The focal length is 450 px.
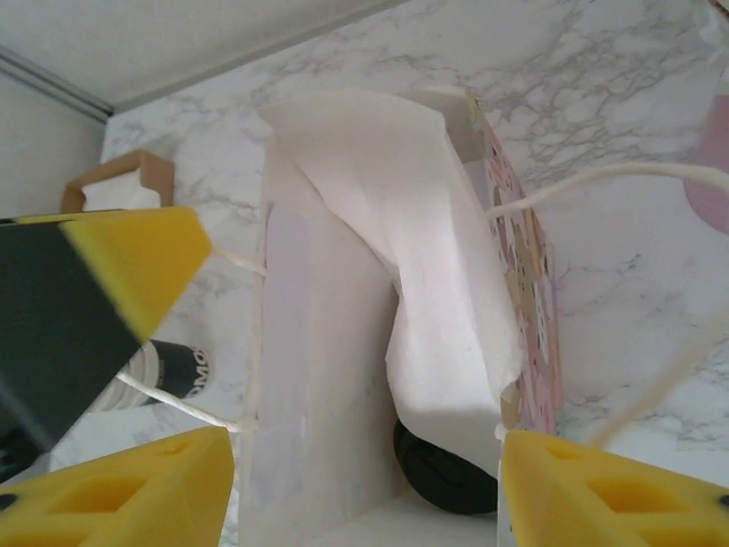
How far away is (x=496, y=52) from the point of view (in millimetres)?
477

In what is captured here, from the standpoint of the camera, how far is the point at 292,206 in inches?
9.81

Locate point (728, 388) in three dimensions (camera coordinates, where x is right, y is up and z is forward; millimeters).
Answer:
(272, -83, 331)

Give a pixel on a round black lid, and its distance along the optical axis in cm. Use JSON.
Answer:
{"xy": [449, 476], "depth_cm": 29.1}

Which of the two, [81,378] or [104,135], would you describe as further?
[104,135]

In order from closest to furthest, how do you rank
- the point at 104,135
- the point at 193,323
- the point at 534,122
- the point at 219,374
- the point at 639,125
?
the point at 639,125
the point at 534,122
the point at 219,374
the point at 193,323
the point at 104,135

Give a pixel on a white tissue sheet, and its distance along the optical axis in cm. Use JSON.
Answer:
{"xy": [422, 262], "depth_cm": 22.0}

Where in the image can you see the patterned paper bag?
(524, 285)

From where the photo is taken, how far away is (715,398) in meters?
0.333

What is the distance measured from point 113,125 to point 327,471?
2.721ft

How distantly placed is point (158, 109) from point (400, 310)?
2.350ft

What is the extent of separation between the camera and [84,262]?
106 millimetres

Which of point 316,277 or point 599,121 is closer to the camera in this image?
point 316,277

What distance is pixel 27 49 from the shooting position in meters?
0.724

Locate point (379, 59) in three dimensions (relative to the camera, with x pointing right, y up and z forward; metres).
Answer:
(0.019, 0.269, 0.553)

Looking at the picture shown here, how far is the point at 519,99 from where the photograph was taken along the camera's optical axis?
0.454 m

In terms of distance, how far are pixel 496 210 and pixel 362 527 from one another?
202 millimetres

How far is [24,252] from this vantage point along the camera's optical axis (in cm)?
10.0

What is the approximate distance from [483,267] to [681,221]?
0.295 m

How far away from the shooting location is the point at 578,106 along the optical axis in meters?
0.424
